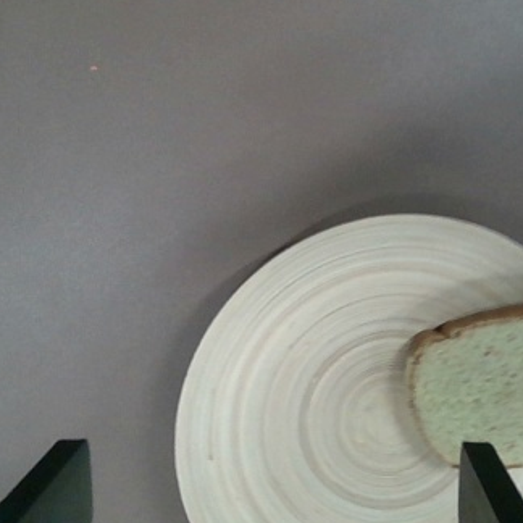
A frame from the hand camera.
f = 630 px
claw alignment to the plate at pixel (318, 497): 1.2 cm to the right, 14.4 cm down.
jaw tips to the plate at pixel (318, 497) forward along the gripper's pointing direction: 26.9 cm.
